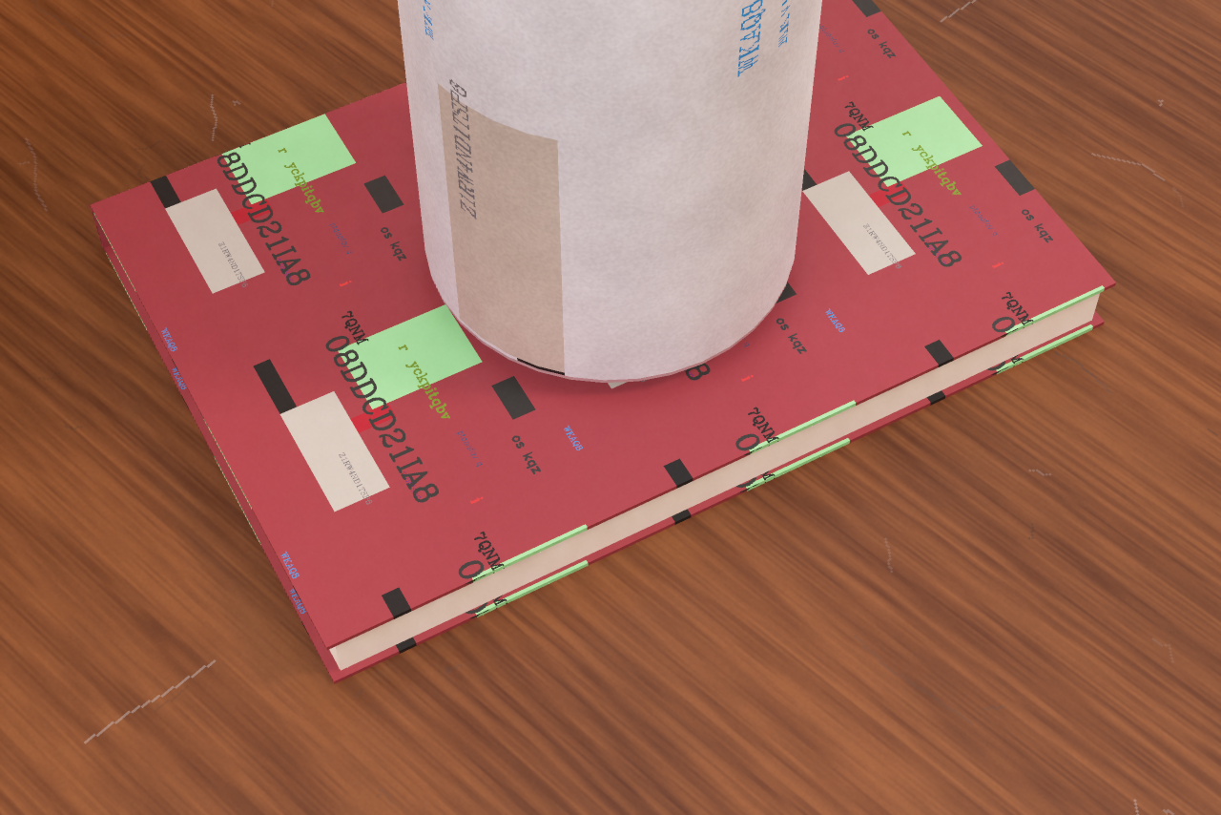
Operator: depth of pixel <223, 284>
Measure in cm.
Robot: 43.4 cm.
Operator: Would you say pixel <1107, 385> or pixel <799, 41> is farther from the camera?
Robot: Pixel <1107, 385>.
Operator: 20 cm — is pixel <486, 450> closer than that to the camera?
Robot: No.
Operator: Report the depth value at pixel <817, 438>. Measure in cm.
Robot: 42.4 cm.
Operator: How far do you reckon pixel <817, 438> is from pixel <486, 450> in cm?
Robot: 6.5 cm.
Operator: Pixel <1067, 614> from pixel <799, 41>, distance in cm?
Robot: 12.0 cm.
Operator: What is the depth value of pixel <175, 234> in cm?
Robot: 44.2 cm.
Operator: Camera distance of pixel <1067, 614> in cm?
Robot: 40.7 cm.
